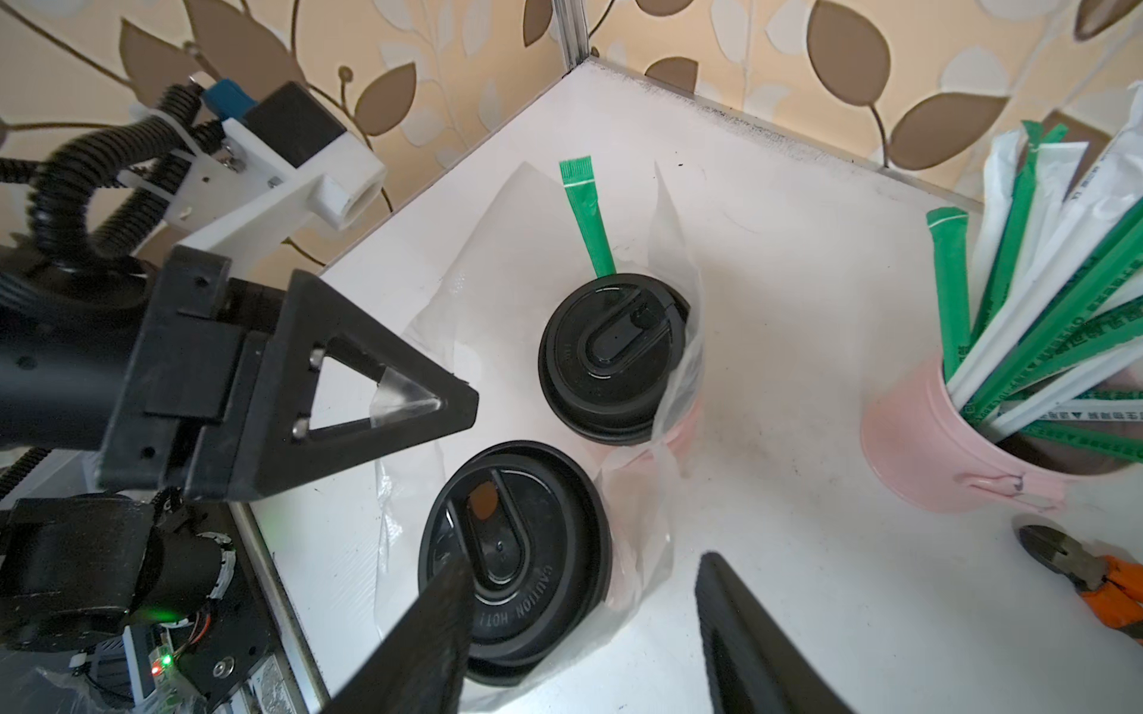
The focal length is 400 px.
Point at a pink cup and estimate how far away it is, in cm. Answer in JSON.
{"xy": [942, 467], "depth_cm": 25.3}
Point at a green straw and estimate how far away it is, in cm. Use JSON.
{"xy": [1042, 427], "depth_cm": 23.9}
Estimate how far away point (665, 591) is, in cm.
30.6
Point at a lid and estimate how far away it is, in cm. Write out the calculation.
Location: (518, 516)
Edge pixels: (443, 489), (576, 624)
Size in the image = sqrt((576 - 443)^2 + (624 - 489)^2) = 190 px
Real size ≈ 7.9 cm
Distance = focal length * real size / size in the image = 400 * 7.9 / 190 = 16.6 cm
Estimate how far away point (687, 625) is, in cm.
29.4
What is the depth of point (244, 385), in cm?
12.2
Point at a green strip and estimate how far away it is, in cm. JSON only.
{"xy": [946, 219], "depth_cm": 17.7}
